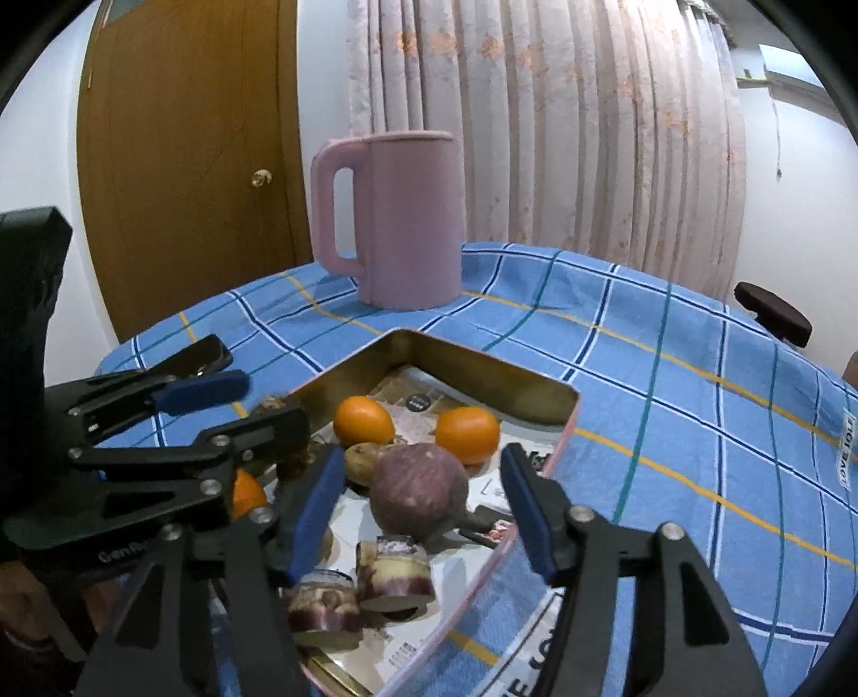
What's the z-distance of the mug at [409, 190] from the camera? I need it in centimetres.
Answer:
It's 32.4 centimetres away.
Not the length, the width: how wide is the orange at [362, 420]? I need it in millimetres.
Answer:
Probably around 37 millimetres.
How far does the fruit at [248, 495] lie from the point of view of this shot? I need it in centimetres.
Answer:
Somewhere near 14.3 centimetres.
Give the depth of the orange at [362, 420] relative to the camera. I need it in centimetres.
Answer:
The depth is 19.6 centimetres.
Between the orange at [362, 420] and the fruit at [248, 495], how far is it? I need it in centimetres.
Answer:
Approximately 8.2 centimetres.
